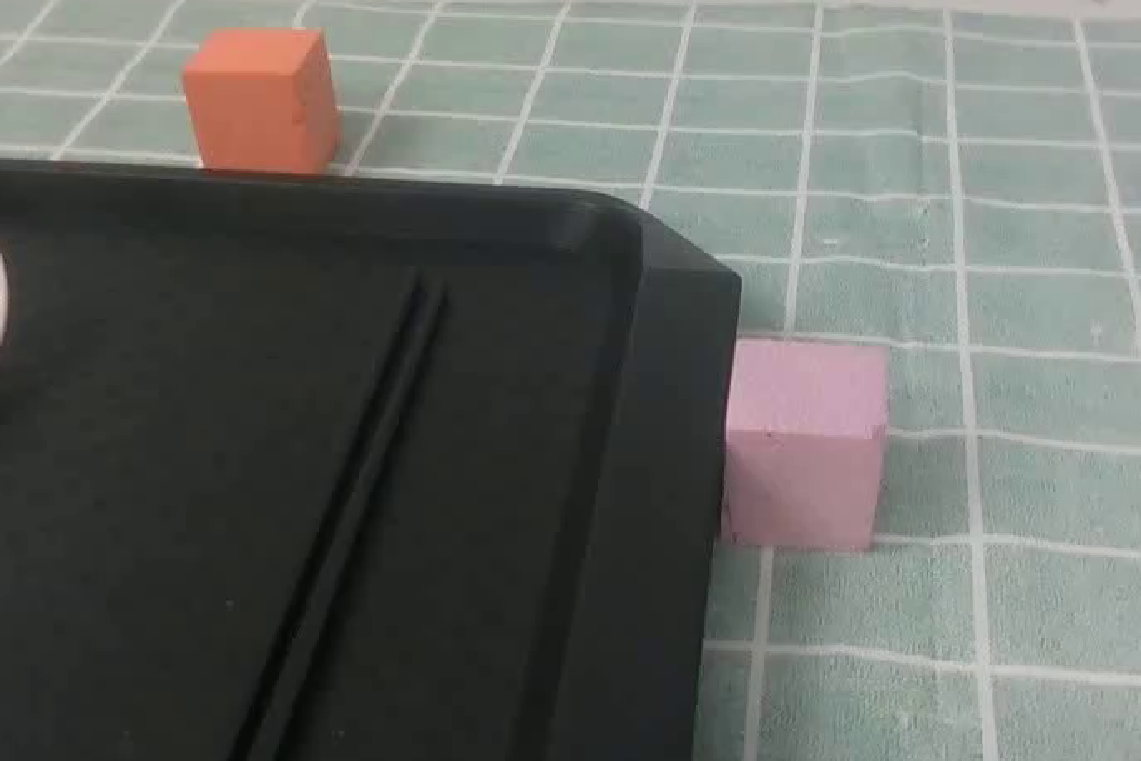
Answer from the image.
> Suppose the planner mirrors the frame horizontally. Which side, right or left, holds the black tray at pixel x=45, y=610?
Right.
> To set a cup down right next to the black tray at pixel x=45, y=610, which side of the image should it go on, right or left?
Left.
